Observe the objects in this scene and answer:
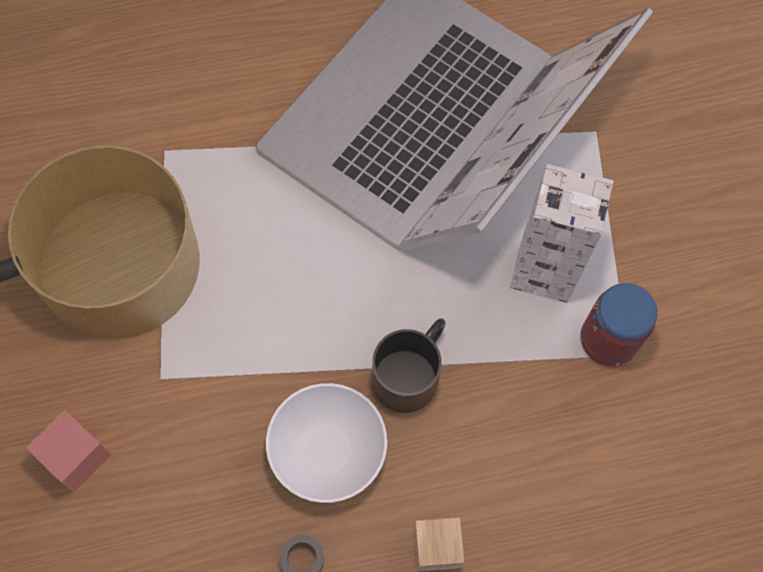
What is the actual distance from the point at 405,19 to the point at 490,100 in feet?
0.538

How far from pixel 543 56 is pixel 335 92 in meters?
0.277

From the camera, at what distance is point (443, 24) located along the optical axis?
1.445 meters

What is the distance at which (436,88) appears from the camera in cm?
140.9

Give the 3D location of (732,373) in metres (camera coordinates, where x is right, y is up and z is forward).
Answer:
(0.416, -0.103, 1.290)

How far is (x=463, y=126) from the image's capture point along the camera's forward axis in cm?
138.8

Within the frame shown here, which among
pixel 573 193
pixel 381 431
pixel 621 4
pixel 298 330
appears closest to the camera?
pixel 573 193

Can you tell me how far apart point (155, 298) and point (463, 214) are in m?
0.357

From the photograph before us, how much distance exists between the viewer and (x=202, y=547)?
120.8 centimetres

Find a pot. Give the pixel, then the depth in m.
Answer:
(105, 241), 1.333 m

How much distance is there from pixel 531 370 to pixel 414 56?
444mm

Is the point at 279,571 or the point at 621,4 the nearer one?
the point at 279,571

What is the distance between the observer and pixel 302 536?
1.196 meters

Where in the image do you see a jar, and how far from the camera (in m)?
(618, 324), 1.197 m

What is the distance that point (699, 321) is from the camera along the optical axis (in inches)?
51.70

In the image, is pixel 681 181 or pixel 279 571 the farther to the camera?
pixel 681 181

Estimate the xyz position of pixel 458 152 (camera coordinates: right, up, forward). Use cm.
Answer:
(9.7, 16.9, 137.6)

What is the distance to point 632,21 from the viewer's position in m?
1.244

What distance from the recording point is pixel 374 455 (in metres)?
1.227
